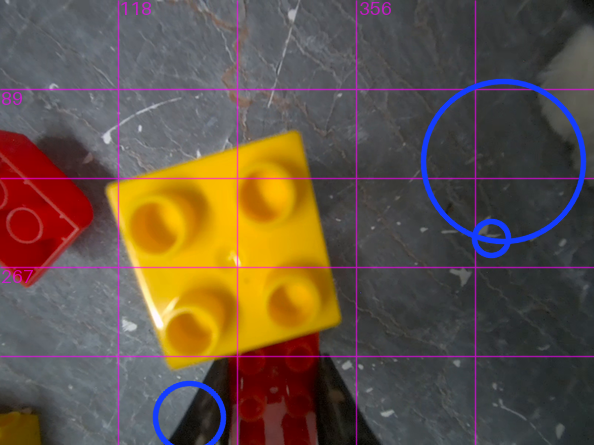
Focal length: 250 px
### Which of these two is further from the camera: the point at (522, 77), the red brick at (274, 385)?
the point at (522, 77)

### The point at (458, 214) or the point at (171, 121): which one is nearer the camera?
the point at (171, 121)

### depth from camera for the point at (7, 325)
roughly 11.0 centimetres

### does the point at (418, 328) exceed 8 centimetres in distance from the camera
yes

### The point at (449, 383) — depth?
roughly 14.0 centimetres

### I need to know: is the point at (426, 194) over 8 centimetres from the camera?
yes

